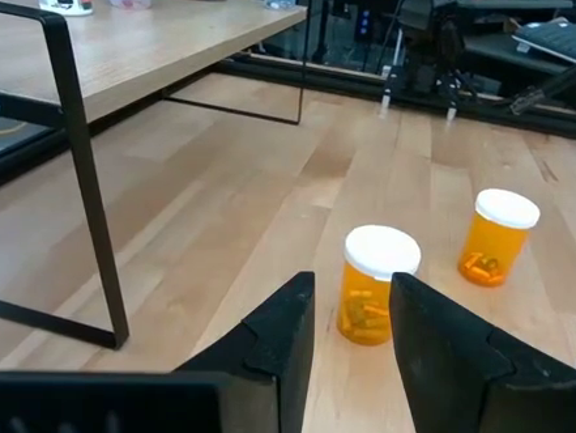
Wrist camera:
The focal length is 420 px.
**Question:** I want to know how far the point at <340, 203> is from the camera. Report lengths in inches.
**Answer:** 16.8 in

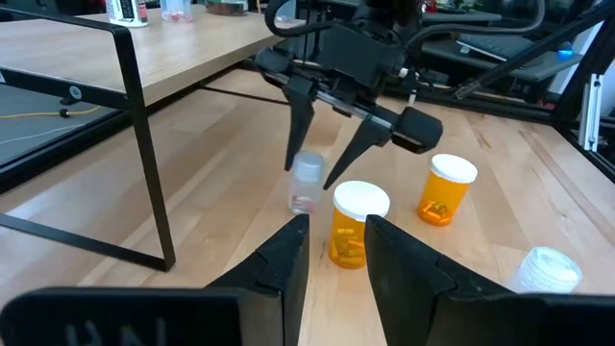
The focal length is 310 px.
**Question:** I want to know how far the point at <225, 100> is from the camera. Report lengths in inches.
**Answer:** 23.2 in

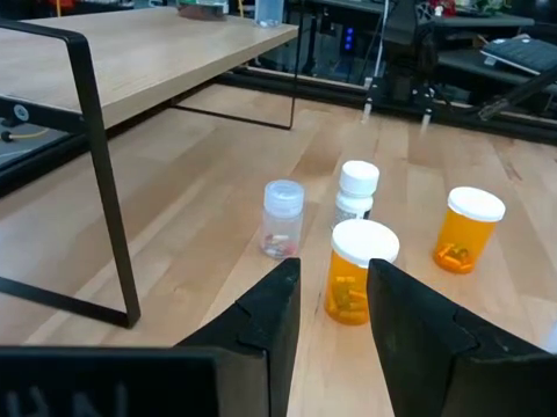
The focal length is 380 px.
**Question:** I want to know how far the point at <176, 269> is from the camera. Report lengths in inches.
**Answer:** 12.0 in

